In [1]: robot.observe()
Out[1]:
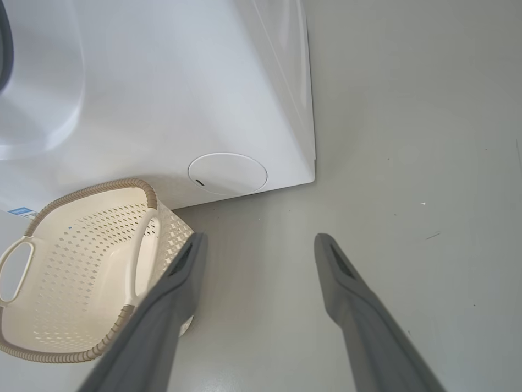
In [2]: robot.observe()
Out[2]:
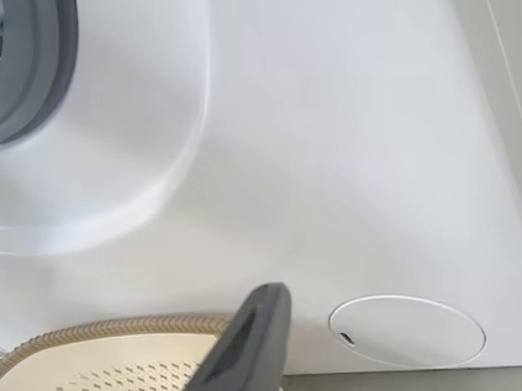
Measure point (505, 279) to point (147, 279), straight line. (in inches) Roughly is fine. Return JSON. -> {"answer_in": 9}
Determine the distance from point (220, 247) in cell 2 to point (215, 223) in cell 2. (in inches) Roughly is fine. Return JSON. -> {"answer_in": 1}
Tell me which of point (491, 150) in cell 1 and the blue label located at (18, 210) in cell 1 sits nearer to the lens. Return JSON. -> {"answer": "point (491, 150) in cell 1"}
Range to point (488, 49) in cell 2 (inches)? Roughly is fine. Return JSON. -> {"answer_in": 9}
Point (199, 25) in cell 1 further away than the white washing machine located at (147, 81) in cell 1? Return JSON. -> {"answer": false}
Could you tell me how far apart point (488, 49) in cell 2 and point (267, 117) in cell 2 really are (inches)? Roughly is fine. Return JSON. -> {"answer_in": 4}
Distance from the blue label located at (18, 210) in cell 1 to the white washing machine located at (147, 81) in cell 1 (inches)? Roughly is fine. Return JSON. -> {"answer_in": 18}
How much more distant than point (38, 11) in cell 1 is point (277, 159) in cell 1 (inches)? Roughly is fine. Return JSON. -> {"answer_in": 5}
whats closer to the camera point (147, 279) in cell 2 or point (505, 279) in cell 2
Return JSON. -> {"answer": "point (505, 279) in cell 2"}
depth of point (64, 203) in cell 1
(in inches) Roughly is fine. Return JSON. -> {"answer_in": 16}
